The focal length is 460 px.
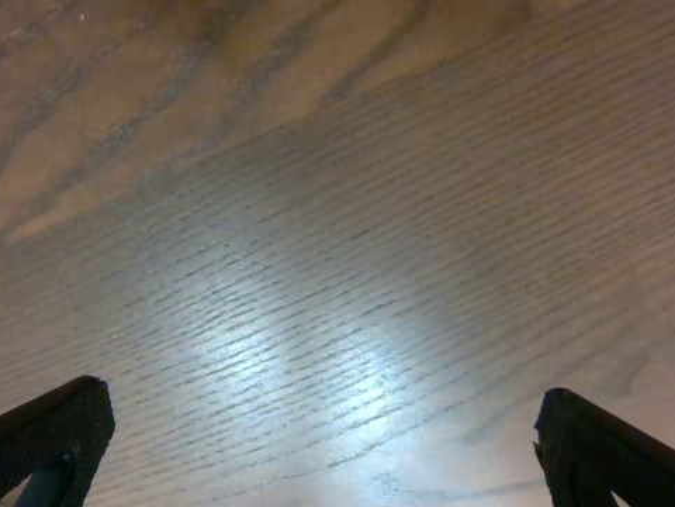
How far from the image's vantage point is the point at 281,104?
0.170m

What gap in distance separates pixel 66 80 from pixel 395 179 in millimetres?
129

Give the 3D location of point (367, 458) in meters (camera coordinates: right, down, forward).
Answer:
(0.015, 0.105, 0.235)

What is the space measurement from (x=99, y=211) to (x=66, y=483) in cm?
12.6

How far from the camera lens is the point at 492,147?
17.9 centimetres

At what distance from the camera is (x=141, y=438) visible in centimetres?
22.4

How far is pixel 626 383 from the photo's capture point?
22.5cm

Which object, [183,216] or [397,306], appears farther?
[397,306]

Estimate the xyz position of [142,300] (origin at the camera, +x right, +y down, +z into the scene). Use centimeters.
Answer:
(-8.5, 2.1, 19.6)

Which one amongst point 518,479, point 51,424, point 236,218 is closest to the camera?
point 51,424

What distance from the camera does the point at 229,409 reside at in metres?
0.220

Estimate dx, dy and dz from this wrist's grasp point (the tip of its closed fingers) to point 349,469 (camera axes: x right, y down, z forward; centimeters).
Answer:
(1.0, 7.8, 14.2)

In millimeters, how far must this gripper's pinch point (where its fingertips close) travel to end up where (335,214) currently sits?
104

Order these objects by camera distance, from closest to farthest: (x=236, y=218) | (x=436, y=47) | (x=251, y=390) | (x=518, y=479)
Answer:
(x=436, y=47) → (x=236, y=218) → (x=251, y=390) → (x=518, y=479)

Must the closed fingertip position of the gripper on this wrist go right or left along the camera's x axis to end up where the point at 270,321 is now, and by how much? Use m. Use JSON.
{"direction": "left", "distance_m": 0.026}

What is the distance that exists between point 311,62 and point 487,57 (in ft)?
0.210

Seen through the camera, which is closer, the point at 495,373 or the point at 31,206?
the point at 31,206

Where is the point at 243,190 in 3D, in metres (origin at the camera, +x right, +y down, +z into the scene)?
(-0.037, -0.025, 0.181)

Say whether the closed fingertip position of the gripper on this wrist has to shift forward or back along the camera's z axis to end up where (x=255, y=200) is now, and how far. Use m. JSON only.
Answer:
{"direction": "forward", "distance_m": 0.088}

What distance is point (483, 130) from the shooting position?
0.580 ft

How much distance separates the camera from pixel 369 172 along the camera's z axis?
18.1 centimetres

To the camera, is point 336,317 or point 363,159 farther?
point 336,317

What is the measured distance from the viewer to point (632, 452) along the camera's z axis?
0.070m

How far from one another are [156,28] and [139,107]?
0.093ft

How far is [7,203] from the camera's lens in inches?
7.01

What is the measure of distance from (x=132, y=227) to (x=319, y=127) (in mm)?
86

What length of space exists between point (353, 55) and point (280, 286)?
3.80 inches
